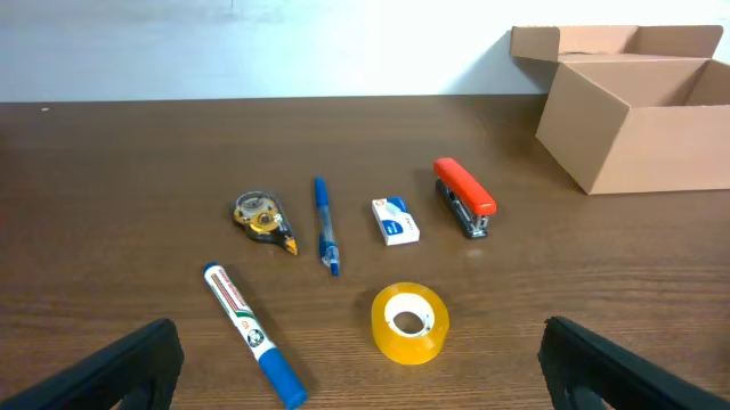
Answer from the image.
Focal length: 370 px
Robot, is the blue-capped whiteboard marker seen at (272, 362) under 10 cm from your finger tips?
no
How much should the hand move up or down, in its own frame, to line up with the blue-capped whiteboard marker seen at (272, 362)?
down: 12.3 cm
